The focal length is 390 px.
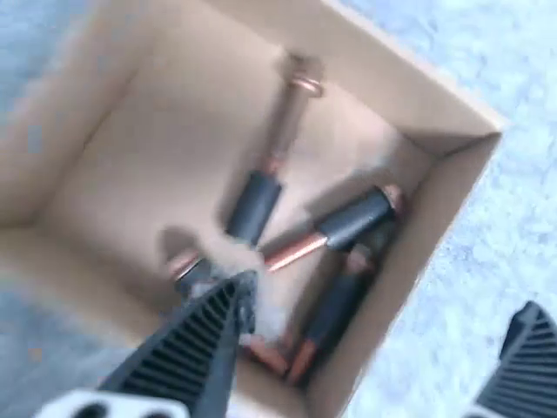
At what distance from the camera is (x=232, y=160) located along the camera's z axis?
0.206m

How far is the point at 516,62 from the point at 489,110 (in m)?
0.095

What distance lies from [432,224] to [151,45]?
0.166m

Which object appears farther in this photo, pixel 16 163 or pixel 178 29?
pixel 178 29

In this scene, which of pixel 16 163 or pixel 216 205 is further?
pixel 216 205

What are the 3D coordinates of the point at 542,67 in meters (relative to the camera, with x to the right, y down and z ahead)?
(0.152, -0.086, 0.236)

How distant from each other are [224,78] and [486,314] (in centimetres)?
19.4

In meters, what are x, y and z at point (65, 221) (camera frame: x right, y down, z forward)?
(-0.109, 0.006, 0.191)

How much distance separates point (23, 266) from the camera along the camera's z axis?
15.0cm

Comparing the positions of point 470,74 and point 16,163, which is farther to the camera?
point 470,74

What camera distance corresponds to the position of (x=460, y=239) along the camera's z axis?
22.2cm

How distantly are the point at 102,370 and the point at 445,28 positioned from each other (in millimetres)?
259

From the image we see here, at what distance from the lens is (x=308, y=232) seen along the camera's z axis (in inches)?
8.16

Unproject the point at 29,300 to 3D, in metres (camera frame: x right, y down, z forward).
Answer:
(-0.124, 0.043, 0.187)

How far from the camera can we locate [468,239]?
0.222 meters

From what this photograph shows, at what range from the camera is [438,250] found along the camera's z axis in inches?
6.35

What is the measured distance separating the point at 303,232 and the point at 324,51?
0.091 m

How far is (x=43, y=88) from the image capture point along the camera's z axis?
15.9 cm

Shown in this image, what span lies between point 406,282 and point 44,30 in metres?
0.209

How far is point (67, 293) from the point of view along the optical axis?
0.152m

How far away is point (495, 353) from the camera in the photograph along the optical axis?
221 millimetres
